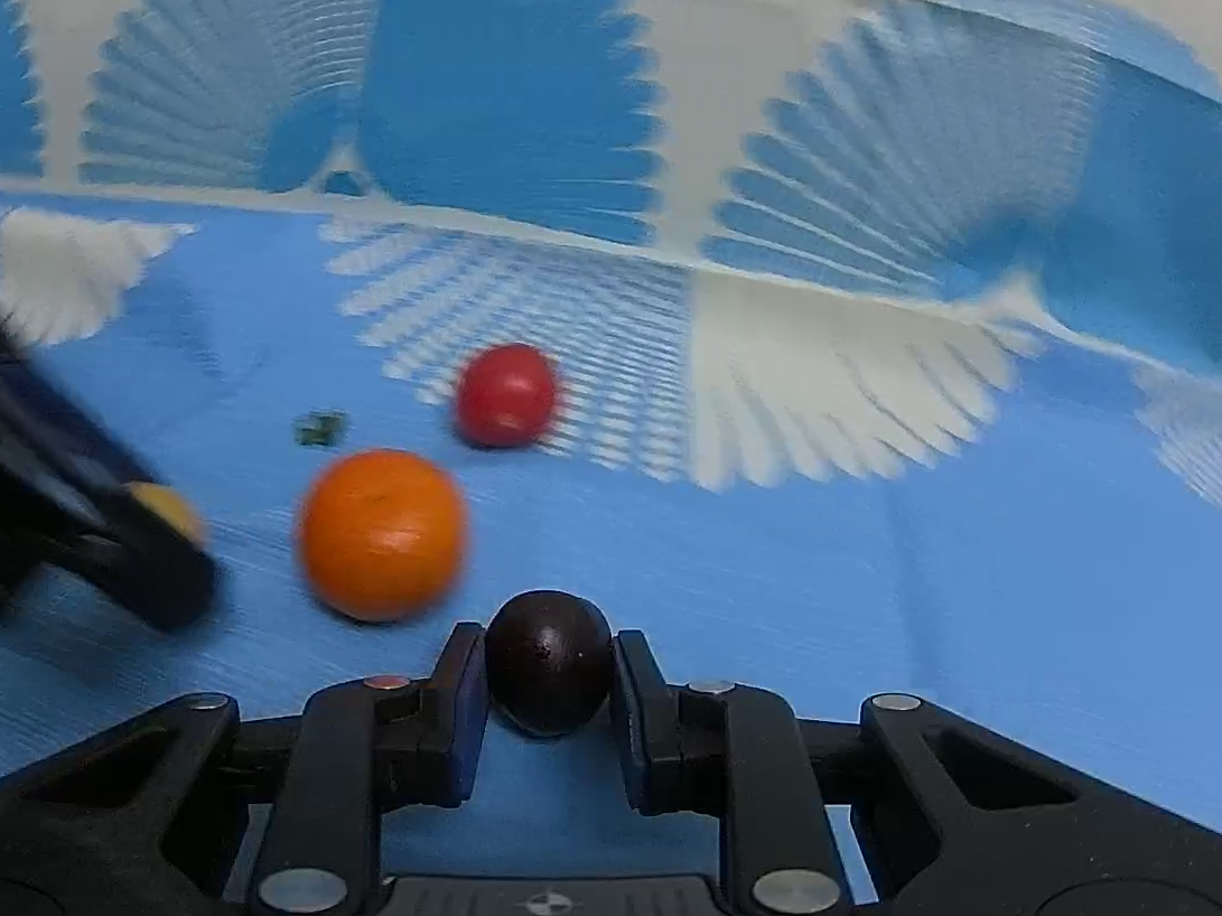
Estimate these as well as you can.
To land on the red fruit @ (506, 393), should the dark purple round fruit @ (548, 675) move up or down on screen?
Up
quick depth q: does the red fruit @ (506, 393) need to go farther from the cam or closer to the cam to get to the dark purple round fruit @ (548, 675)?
Closer
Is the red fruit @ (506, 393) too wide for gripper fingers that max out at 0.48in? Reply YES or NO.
YES
